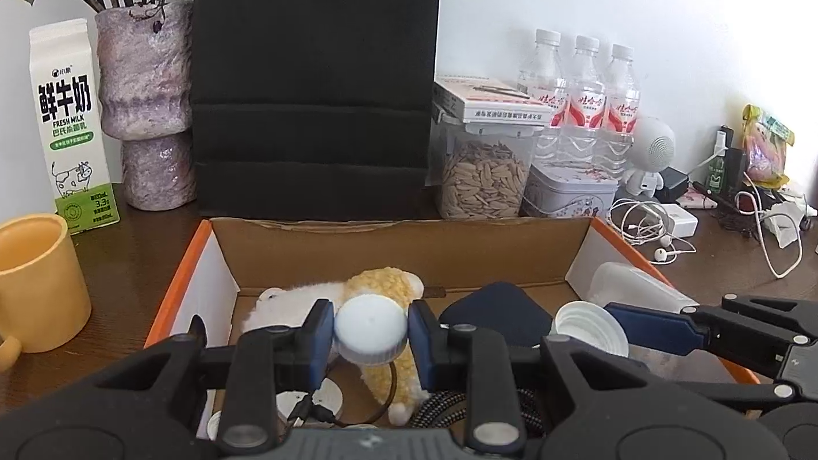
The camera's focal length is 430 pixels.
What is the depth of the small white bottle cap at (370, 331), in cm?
15.1
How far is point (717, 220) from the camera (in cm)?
52.6
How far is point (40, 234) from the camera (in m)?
0.28
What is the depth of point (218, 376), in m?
0.09
